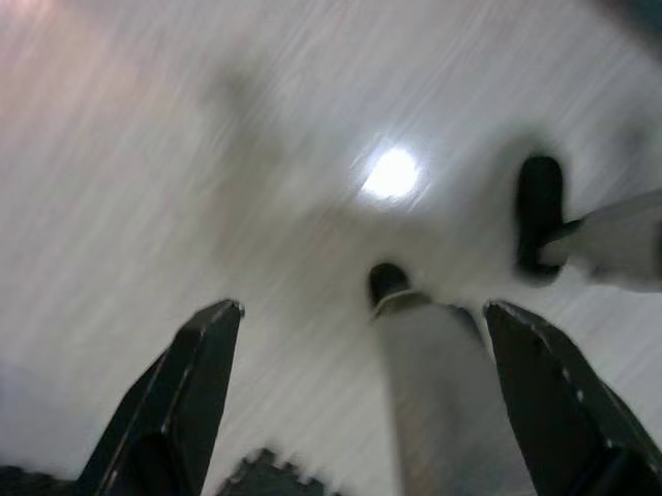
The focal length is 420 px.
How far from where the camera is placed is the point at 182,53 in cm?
63.7

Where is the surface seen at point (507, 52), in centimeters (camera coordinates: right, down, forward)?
(24.7, -28.0, 59.6)

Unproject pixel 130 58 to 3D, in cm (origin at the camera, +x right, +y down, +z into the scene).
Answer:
(-31.5, -29.3, 64.4)

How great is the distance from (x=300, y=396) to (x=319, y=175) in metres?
0.379

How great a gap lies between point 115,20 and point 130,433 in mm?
747

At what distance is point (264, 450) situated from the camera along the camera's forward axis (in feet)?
2.453

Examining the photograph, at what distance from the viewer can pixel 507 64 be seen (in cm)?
59.9

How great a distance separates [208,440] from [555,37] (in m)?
0.693

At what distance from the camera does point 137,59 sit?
643 mm

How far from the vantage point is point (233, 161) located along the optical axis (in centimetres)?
65.6

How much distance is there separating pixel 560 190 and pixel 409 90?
0.875 feet

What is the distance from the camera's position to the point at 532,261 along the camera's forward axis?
640 mm

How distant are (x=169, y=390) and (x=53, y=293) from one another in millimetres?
774

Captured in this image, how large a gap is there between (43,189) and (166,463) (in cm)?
76.8

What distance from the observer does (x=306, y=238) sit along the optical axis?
666 mm

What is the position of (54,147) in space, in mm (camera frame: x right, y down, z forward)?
(-450, -162, 669)

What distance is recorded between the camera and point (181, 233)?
2.224 ft

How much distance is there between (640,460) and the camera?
2.50 inches
